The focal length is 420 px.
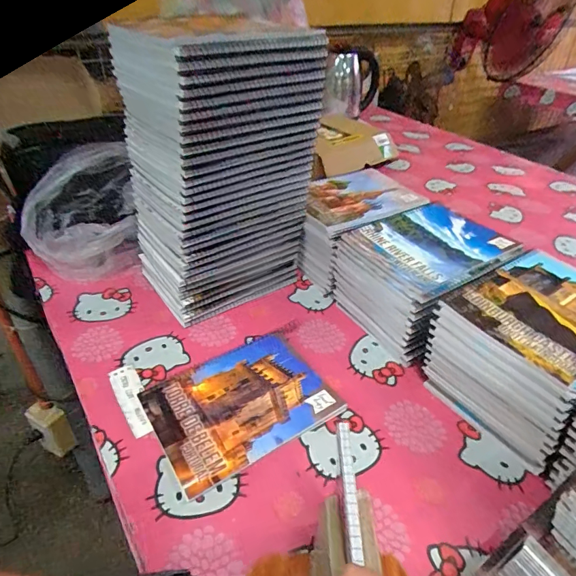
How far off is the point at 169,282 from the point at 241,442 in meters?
0.250

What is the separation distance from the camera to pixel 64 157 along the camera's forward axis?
0.686 m

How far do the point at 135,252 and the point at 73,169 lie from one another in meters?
0.180

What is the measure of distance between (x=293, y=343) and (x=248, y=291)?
0.115m

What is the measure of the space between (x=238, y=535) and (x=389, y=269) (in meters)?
0.331

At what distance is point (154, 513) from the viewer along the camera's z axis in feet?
1.301

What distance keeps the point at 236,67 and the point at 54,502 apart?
112.0cm

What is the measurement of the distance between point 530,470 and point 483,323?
0.526 feet

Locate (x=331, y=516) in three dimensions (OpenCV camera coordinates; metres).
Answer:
(0.030, 0.156, 0.289)

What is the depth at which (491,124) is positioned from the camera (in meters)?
2.138

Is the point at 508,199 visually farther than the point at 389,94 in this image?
No

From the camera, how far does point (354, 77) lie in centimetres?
131.8

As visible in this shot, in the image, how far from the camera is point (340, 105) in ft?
4.306

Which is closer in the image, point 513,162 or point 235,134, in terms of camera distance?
point 235,134

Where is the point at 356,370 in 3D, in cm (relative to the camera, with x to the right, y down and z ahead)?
(8.8, 10.6, 54.1)

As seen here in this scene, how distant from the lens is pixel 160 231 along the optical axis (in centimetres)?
56.9

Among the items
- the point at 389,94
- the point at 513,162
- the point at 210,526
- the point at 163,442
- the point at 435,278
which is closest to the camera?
the point at 210,526

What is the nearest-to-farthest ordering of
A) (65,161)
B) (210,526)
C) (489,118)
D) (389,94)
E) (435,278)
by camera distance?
1. (210,526)
2. (435,278)
3. (65,161)
4. (389,94)
5. (489,118)

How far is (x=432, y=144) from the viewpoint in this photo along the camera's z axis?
3.977 ft

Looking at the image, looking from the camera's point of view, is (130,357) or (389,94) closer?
(130,357)

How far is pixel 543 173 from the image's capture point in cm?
107.7

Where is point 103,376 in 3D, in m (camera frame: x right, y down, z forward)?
(-0.227, 0.108, 0.519)

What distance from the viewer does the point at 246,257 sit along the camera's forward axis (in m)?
0.602
